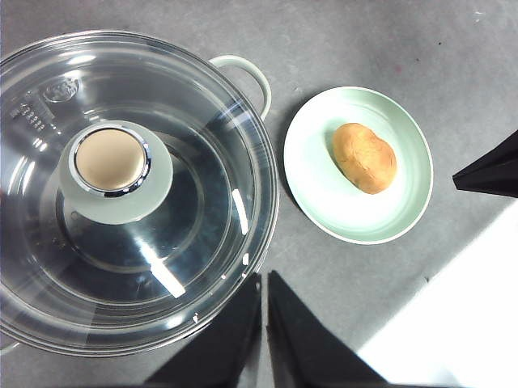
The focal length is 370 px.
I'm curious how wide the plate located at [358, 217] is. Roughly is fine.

~20 cm

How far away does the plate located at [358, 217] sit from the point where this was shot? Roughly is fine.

~47 cm

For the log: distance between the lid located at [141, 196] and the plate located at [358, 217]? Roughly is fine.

~30 cm

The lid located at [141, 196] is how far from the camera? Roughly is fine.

~24 cm

